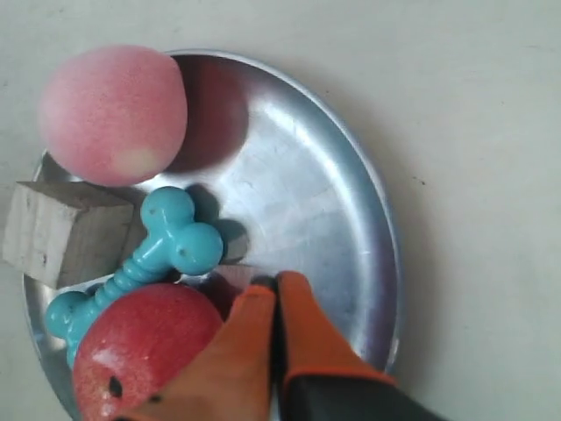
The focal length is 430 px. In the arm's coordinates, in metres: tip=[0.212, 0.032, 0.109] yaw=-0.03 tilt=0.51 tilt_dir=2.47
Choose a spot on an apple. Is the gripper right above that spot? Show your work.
Apple: at (139, 341)
Going straight down, the gripper lands at: (362, 245)
Gap right in the image ≈ -0.092 m
Gap up in the image ≈ -0.046 m
Image right, in the arm's axes = (cos(yaw), sin(yaw)) = (cos(-0.03), sin(-0.03)) = (1.000, -0.030)
Image up, in the arm's axes = (-sin(yaw), cos(yaw)) = (0.030, 1.000)
Move = gap right × image right + gap up × image up = -0.092 × (1.000, -0.030) + (-0.046) × (0.030, 1.000) = (-0.093, -0.043) m
Target = tip + move = (0.212, 0.032) + (-0.093, -0.043) = (0.119, -0.011) m
Distance to move = √((-0.093)² + (-0.043)²) = 0.102 m
Lined up (within 0.02 m)? 0.102 ≥ 0.02, so no
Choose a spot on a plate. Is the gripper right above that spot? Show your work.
Plate: at (298, 175)
Going straight down, the gripper lands at: (362, 245)
Gap right in the image ≈ -0.038 m
Gap up in the image ≈ 0.034 m
Image right, in the arm's axes = (cos(yaw), sin(yaw)) = (cos(-0.03), sin(-0.03)) = (1.000, -0.030)
Image up, in the arm's axes = (-sin(yaw), cos(yaw)) = (0.030, 1.000)
Move = gap right × image right + gap up × image up = -0.038 × (1.000, -0.030) + 0.034 × (0.030, 1.000) = (-0.037, 0.035) m
Target = tip + move = (0.212, 0.032) + (-0.037, 0.035) = (0.175, 0.067) m
Distance to move = √((-0.037)² + 0.035²) = 0.051 m
Lined up (within 0.02 m)? 0.051 ≥ 0.02, so no
